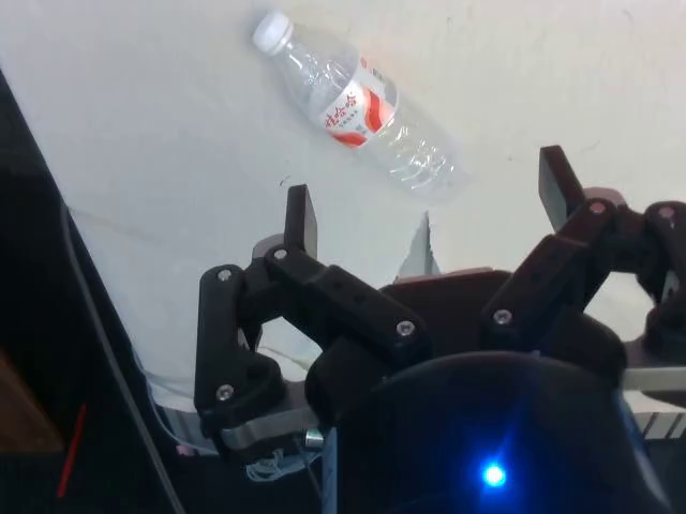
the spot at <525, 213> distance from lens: 27.3 inches
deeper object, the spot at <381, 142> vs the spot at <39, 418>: the spot at <39, 418>
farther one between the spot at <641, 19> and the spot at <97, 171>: the spot at <97, 171>
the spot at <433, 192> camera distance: 23.3 inches
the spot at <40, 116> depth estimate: 23.9 inches
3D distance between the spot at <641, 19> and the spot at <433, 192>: 8.6 inches
